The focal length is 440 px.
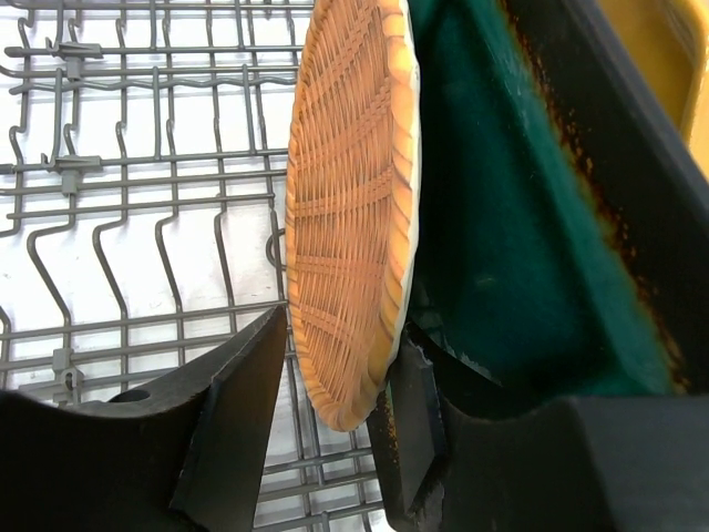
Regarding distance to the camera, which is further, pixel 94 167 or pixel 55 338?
pixel 94 167

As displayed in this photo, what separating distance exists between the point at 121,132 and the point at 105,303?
110mm

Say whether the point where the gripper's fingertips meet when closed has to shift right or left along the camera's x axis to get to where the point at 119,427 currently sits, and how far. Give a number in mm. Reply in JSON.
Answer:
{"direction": "left", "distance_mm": 19}

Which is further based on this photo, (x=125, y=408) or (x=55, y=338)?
(x=55, y=338)

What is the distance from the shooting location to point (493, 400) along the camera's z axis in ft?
0.241

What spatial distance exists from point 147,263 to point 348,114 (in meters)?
0.151

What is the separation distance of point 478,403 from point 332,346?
0.397ft

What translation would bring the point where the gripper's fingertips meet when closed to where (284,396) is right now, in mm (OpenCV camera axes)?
(-33, 51, 88)

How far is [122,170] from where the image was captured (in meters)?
0.264

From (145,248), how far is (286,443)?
13.8 cm

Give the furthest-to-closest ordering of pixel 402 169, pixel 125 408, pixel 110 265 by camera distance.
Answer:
pixel 110 265 > pixel 402 169 > pixel 125 408

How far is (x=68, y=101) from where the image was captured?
275 mm

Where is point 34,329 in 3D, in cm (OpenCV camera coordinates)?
(-17.1, 3.1, 22.9)

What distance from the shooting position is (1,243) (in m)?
0.243

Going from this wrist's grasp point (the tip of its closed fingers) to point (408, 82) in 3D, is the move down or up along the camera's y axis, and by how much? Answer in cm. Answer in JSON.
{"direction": "up", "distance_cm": 6.2}

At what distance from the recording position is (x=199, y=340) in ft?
0.783

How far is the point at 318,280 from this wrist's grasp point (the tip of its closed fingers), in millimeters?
66

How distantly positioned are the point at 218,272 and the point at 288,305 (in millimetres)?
47

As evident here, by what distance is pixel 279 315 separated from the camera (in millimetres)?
140

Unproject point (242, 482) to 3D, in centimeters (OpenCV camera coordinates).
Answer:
(-2.4, 4.5, 9.3)

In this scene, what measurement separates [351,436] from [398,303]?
0.500 ft

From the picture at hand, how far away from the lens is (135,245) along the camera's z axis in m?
0.253

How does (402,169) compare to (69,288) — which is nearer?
(402,169)

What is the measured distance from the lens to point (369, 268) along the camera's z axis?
16.1 centimetres

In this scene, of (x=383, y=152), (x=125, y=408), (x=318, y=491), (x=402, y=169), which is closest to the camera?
(x=125, y=408)

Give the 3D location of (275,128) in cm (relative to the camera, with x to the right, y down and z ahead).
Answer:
(-5.4, -9.7, 29.1)

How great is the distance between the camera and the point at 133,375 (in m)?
0.228
